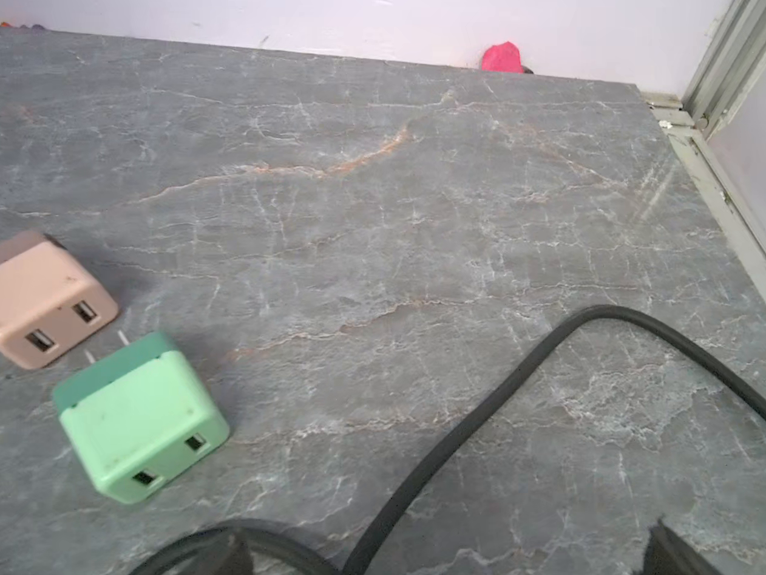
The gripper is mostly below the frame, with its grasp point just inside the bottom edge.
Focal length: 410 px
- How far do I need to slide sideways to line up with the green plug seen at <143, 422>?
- Left by 10.7 centimetres
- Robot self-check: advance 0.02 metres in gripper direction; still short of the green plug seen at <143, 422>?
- Yes
